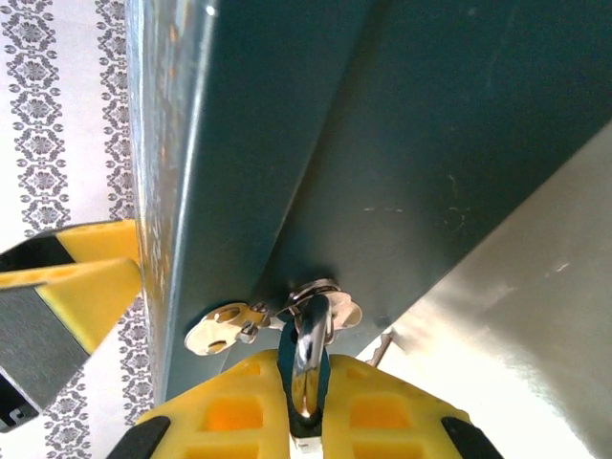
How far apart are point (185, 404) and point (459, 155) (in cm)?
6.4

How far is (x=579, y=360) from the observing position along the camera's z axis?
0.252 ft

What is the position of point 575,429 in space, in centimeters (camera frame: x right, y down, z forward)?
(5.7, 4.1, 7.8)

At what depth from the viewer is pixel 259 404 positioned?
69mm

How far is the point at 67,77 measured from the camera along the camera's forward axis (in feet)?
2.10

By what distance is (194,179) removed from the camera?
0.169ft

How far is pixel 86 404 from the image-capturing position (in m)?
0.71

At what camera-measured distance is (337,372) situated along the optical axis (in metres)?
0.08

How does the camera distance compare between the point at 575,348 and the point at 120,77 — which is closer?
the point at 575,348

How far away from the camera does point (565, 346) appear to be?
0.260 feet

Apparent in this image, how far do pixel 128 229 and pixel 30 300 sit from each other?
9.4 centimetres

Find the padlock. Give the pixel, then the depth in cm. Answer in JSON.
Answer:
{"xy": [308, 349], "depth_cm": 7.0}

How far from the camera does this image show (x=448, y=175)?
64 mm

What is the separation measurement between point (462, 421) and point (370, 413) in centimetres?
1.7

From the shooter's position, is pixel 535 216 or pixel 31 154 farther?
pixel 31 154

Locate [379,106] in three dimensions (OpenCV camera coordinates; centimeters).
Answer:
(1.0, -1.7, 4.9)

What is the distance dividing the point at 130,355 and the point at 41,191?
34.2 cm

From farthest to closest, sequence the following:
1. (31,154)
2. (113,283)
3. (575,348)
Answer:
(31,154) → (113,283) → (575,348)
